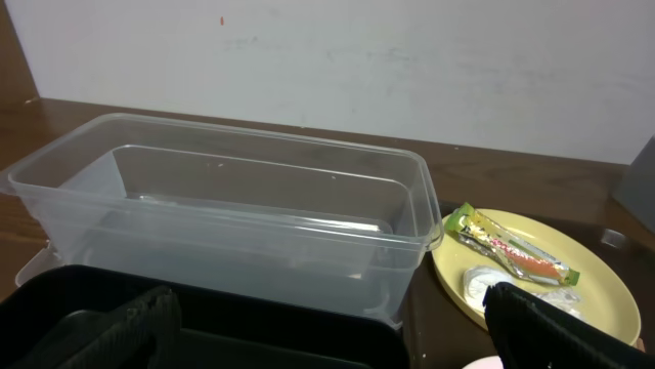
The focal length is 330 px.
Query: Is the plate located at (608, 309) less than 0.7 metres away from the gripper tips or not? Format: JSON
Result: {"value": true}
